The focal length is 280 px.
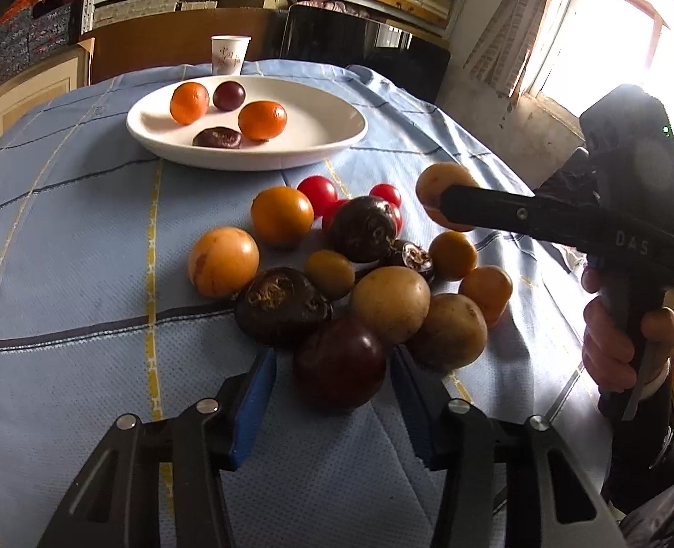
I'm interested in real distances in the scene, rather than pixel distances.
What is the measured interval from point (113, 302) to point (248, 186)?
13.3 centimetres

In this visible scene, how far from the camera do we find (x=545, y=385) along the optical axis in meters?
0.16

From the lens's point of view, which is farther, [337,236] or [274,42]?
[274,42]

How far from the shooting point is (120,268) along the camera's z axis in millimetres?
137

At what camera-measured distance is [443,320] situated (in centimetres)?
13.7

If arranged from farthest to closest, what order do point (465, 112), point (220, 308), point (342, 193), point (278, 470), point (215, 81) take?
point (465, 112)
point (215, 81)
point (342, 193)
point (220, 308)
point (278, 470)

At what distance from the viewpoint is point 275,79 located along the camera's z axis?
32.6 centimetres

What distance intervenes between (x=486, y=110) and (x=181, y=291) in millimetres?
1713

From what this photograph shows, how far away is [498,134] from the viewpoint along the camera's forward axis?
124.5 centimetres

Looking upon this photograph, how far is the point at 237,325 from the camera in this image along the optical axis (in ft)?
0.46

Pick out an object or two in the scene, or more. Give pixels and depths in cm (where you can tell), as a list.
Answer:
- paper cup (229, 55): 35.5 cm
- dark purple fruit (341, 361): 10.0 cm
- white oval plate (327, 131): 29.4 cm
- blue checked tablecloth (60, 265)

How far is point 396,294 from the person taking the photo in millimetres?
134

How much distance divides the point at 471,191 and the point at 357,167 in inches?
6.96

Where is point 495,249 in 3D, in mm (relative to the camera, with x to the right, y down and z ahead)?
(153, -25, 244)

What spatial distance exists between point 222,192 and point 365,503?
218 millimetres

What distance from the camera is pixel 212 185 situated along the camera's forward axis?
201mm

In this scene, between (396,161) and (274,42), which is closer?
(396,161)

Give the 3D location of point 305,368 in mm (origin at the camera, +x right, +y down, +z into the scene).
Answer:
(-12, 37, 106)
